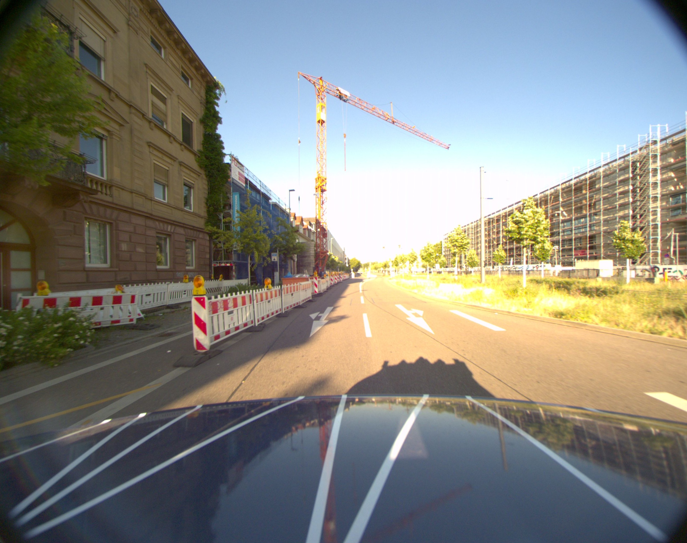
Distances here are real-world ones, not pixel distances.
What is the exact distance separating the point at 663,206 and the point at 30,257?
213 feet

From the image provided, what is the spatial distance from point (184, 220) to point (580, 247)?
6684 centimetres

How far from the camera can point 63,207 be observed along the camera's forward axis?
8052 mm

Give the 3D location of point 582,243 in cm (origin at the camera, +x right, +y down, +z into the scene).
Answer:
(4832, -624, 4895)

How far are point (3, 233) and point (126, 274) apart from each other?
139 inches

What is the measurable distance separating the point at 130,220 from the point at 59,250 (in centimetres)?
302

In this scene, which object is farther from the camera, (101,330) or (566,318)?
(101,330)

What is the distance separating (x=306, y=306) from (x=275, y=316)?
396cm

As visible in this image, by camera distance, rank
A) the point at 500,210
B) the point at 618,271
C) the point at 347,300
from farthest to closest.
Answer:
the point at 500,210, the point at 618,271, the point at 347,300

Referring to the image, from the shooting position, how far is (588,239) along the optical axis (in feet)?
176

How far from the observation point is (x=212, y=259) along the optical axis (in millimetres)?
17126

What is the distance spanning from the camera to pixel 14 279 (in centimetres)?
775

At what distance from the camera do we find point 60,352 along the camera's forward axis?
4592 millimetres

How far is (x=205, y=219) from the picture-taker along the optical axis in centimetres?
1663

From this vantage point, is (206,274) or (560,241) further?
(560,241)

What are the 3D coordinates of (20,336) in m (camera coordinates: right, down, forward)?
(-5.43, 1.04, 4.04)

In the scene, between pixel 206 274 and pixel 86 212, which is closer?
pixel 86 212

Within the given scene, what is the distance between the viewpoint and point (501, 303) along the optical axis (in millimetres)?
9360

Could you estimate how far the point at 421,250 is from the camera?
3430 cm

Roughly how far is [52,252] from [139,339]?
5145mm

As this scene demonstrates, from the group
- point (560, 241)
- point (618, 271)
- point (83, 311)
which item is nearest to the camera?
point (83, 311)

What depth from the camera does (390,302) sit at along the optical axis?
12.5 m

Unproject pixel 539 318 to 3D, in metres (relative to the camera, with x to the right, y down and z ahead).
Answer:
(5.57, 1.28, 6.91)
